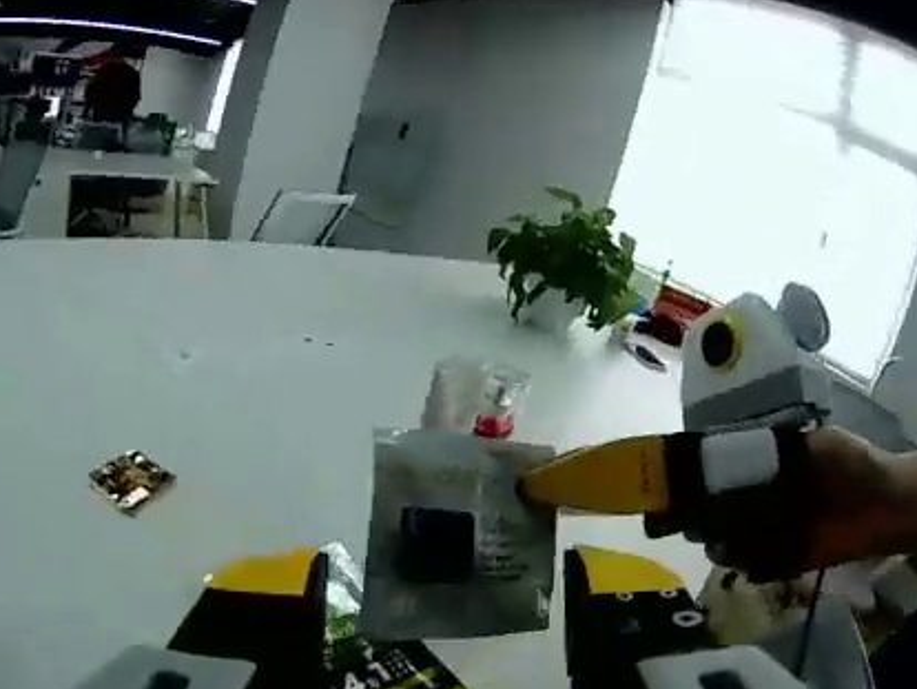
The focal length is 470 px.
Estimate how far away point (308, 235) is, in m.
1.500
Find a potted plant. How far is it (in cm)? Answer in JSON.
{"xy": [565, 271], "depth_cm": 100.4}
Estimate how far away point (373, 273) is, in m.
1.176
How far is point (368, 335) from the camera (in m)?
0.779
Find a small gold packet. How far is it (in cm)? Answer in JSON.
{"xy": [131, 477], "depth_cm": 32.9}
